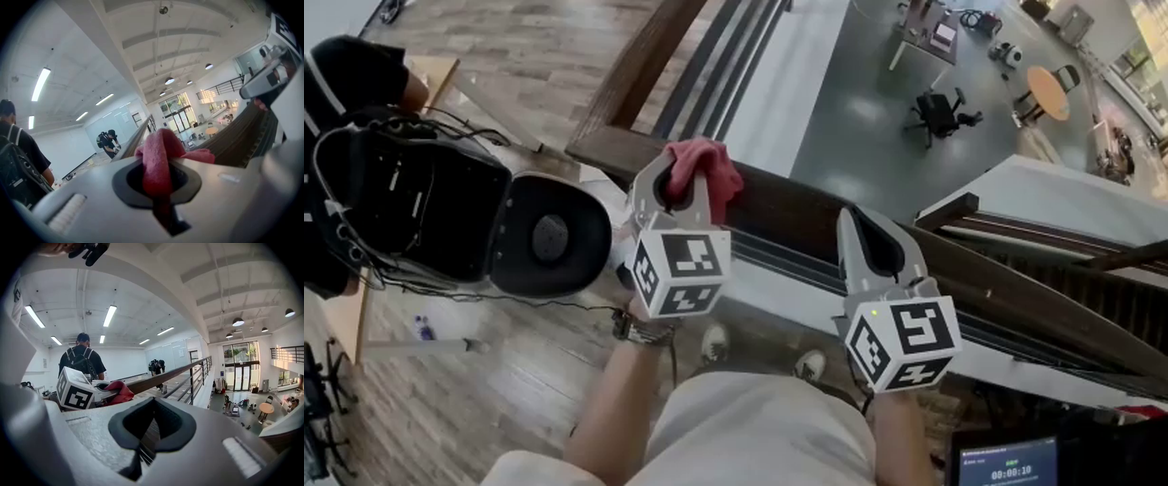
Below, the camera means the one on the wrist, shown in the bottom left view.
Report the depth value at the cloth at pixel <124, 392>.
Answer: 24 cm
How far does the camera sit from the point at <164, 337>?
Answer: 551 cm
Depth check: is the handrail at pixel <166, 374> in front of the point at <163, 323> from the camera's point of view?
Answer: yes
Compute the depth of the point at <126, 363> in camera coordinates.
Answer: 604 cm
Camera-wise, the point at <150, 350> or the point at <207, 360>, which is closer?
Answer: the point at <207, 360>
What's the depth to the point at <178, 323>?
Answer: 436 cm
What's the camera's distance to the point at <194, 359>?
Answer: 705 cm
